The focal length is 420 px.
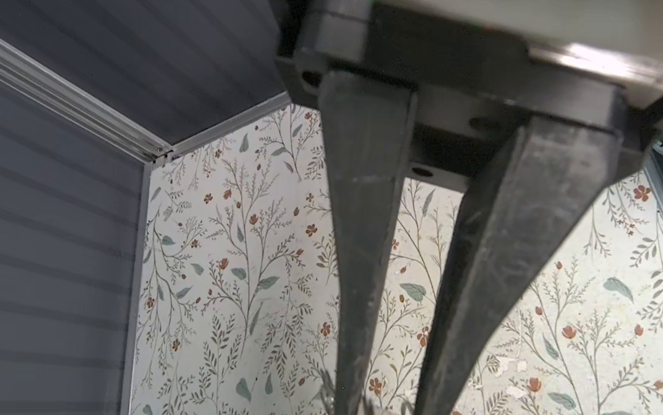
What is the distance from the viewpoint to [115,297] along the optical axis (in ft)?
2.317

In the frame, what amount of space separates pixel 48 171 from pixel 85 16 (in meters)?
0.221

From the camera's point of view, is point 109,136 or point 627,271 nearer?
point 627,271

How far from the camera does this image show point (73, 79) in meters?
0.711

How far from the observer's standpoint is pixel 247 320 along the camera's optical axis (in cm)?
56.7

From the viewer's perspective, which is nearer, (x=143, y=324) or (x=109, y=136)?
(x=143, y=324)

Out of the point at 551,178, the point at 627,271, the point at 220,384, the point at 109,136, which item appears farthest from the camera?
the point at 109,136

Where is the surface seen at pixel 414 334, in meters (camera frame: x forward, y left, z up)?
(0.444, -0.093, -0.132)

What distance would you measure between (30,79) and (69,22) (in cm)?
11.8

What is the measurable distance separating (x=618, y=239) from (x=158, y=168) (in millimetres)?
719

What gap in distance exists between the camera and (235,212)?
2.133ft

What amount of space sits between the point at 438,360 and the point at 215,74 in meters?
0.691

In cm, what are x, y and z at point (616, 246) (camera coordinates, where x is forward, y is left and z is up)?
(37.4, -27.6, -3.6)

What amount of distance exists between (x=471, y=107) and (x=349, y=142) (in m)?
0.028

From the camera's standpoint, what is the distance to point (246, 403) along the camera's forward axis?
0.523 meters

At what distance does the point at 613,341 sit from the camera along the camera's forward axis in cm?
34.8

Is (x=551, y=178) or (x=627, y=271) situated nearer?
(x=551, y=178)

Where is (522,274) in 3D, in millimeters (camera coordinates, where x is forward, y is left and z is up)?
(88, -43, -14)

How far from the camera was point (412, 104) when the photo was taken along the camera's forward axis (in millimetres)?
92

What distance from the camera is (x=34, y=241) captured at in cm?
62.8

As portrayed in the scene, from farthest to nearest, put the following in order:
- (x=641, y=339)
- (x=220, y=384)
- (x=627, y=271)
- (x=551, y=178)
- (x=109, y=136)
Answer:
1. (x=109, y=136)
2. (x=220, y=384)
3. (x=627, y=271)
4. (x=641, y=339)
5. (x=551, y=178)

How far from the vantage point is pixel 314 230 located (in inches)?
22.14

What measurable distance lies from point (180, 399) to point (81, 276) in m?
0.245
